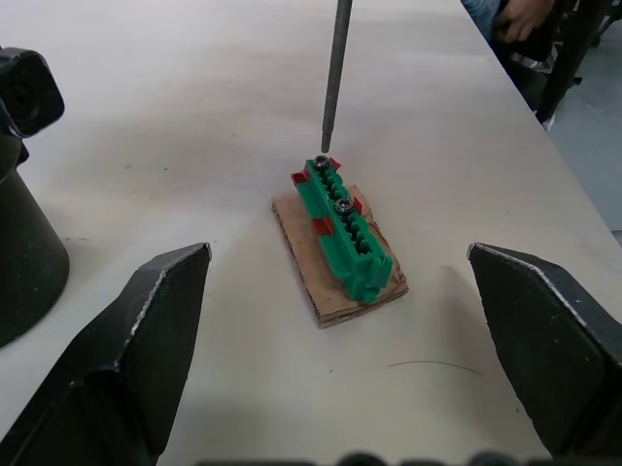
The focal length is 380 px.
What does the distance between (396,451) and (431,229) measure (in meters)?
0.07

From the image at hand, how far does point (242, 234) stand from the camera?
0.12 metres

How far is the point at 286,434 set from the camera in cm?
7.7

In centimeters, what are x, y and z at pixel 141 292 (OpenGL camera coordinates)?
(-3.0, -1.1, -6.7)

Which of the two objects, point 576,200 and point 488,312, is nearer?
point 488,312

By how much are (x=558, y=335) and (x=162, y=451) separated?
0.238ft

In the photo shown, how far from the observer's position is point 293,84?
187mm

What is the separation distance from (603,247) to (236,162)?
122mm

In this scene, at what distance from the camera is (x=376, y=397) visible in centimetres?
8.3

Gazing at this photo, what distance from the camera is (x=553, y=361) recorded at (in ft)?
0.22

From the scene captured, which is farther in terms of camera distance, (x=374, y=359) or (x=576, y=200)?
(x=576, y=200)

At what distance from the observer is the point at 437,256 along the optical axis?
11.1cm

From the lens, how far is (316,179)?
10.9 cm

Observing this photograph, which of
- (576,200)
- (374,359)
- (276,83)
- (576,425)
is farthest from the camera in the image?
(276,83)

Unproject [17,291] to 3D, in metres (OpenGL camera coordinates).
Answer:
(-0.069, -0.014, -0.089)

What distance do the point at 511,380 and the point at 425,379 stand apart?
0.058ft

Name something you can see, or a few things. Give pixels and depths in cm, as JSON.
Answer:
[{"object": "small green-and-tan block", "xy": [344, 233], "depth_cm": 9.8}]

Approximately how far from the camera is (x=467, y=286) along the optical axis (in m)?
0.10
